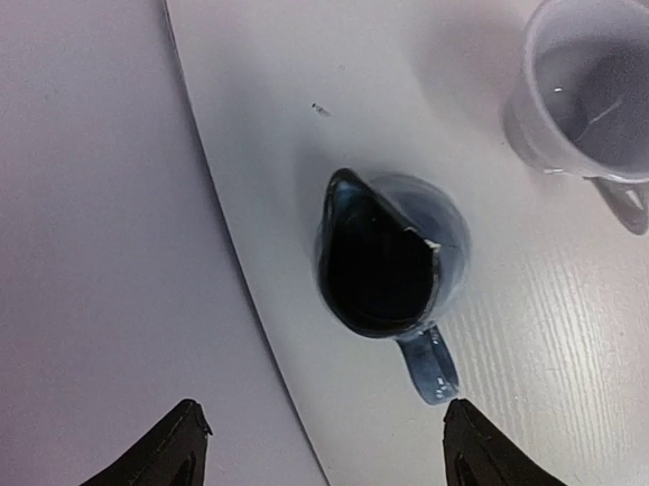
How far forward along the gripper's pointing direction does the pale cup near (602, 87) sit relative to the gripper's fingertips? Answer in a sentence.
The approach-axis offset between the TCP and the pale cup near (602, 87) is 11.6 cm.

How far forward along the gripper's pointing direction does the dark-blue cup near (389, 256) sit relative to the gripper's fingertips? Answer in a sentence.
The approach-axis offset between the TCP and the dark-blue cup near (389, 256) is 7.6 cm.

left/right distance from the fingertips to the pale cup near (602, 87)
Answer in a sentence.
The lateral offset of the pale cup near (602, 87) from the gripper fingertips is 14.9 cm right.

Estimate how far the dark-blue cup near (389, 256) sits to the left or right of the gripper tips. Answer in a sentence.
The left-right offset of the dark-blue cup near (389, 256) with respect to the end effector is 2.6 cm right.

In the wrist camera image, does the gripper need to move up or down to point straight at the pale cup near (602, 87)? Answer in a sentence.
For the jaws to point directly at the pale cup near (602, 87), the camera frame direction is up.

